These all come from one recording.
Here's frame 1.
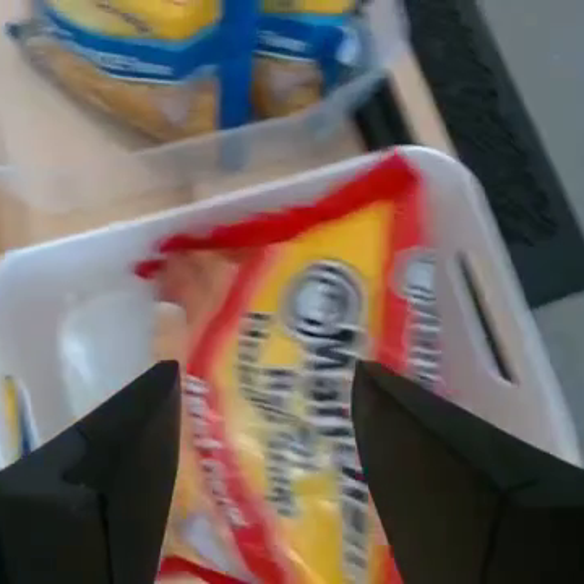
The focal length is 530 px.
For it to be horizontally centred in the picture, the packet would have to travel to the right.
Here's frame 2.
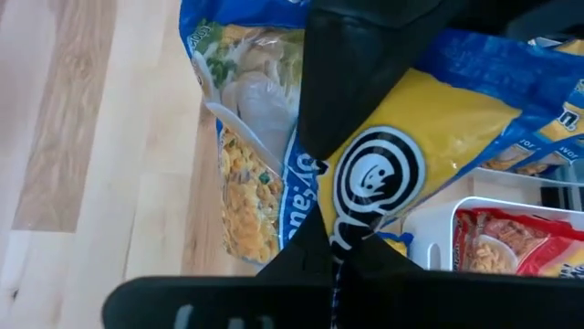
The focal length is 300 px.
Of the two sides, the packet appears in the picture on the right.
